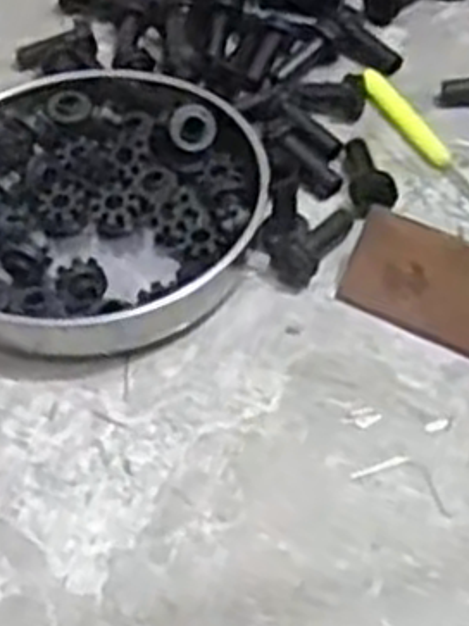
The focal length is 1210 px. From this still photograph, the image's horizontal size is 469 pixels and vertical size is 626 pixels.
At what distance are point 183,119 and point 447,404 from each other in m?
0.155

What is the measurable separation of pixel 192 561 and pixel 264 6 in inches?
11.12

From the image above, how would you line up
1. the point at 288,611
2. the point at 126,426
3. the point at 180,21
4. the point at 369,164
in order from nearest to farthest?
the point at 288,611
the point at 126,426
the point at 369,164
the point at 180,21

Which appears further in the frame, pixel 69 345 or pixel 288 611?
pixel 69 345

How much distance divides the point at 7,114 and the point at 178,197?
3.35 inches

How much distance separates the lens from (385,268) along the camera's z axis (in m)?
0.446

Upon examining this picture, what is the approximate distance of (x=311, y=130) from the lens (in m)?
0.510

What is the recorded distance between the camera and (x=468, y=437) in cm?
41.6

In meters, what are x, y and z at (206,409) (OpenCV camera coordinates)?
(-0.010, 0.033, 0.425)

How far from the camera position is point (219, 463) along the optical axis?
1.346 feet

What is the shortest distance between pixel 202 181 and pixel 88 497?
0.476 feet

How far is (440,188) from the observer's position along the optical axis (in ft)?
1.631

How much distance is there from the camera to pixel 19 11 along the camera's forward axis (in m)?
0.590

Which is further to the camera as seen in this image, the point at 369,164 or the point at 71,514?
the point at 369,164

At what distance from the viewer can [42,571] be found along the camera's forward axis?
1.255ft

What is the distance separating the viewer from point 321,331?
44.9 cm

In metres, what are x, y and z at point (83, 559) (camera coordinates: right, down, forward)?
(-0.048, 0.078, 0.386)

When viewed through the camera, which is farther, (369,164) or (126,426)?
(369,164)

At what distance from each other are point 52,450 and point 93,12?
0.812 ft

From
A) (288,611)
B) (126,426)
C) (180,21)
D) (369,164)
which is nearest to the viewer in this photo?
(288,611)

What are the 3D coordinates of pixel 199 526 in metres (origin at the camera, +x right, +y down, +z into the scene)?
(-0.012, 0.069, 0.394)

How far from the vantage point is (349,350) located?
442 millimetres

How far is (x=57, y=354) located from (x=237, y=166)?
0.108 m
